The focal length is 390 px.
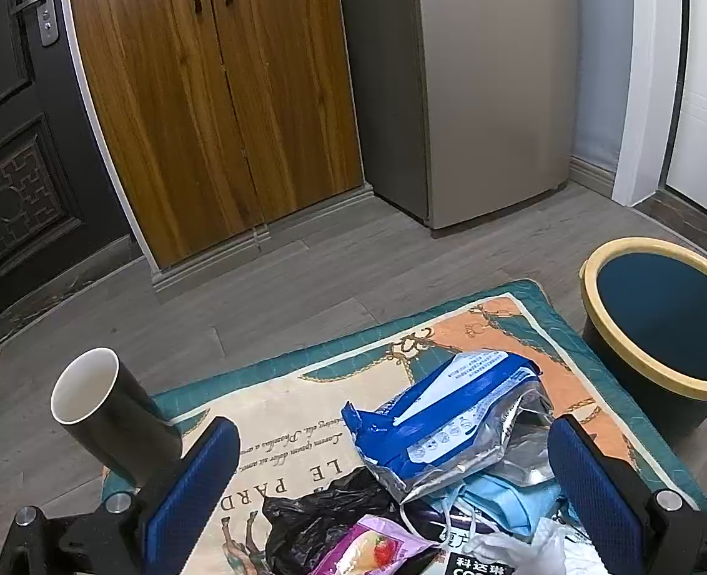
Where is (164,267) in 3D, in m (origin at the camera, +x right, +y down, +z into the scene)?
(-0.476, -0.056, 0.883)

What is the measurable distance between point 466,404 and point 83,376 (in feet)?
1.048

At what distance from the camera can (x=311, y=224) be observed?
102.5cm

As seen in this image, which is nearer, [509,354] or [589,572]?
[589,572]

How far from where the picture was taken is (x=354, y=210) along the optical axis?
1067 millimetres

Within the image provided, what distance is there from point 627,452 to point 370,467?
0.713 ft

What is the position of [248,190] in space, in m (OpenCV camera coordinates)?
(-0.256, -0.236, 0.891)

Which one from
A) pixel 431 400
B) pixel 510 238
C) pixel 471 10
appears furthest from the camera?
pixel 510 238

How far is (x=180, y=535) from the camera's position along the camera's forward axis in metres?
0.066

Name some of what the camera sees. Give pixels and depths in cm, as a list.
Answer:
- black bag [323,517]: 21.1 cm

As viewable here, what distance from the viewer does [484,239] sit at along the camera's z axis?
910 mm

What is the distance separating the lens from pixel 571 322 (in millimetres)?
658

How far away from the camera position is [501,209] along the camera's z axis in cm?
101.1

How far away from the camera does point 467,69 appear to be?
707mm

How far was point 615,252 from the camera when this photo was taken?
0.401 m

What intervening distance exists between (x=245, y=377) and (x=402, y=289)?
1.624 ft

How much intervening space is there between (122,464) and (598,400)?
0.424m

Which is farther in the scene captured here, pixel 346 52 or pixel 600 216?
pixel 600 216
